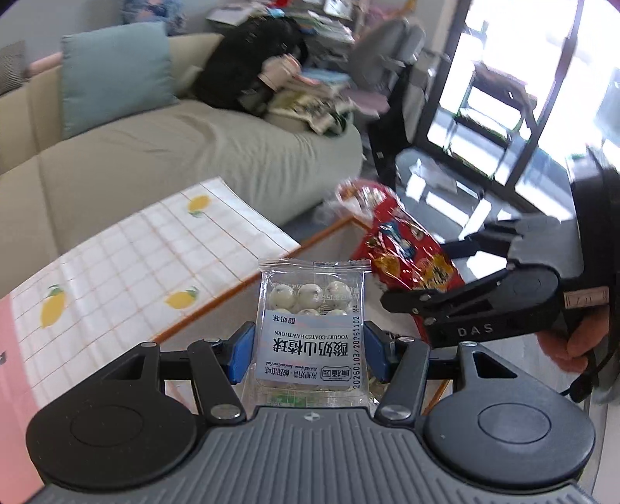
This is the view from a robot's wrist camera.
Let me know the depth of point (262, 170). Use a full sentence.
The camera is separated from point (262, 170) by 71.8 centimeters.
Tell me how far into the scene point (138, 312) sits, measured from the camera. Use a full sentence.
The estimated depth of point (138, 312) from the camera is 33.3 centimeters.
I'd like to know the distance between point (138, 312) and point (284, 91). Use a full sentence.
A straight line from point (138, 312) to point (284, 91) would be 86.2 centimeters long.
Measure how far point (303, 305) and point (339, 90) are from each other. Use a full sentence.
Point (339, 90) lies at a distance from point (303, 305) of about 99.4 centimeters.
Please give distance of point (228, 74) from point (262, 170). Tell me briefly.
Straight-line distance, point (228, 74) to point (262, 170): 42.2 centimeters.
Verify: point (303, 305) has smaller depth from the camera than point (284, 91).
yes
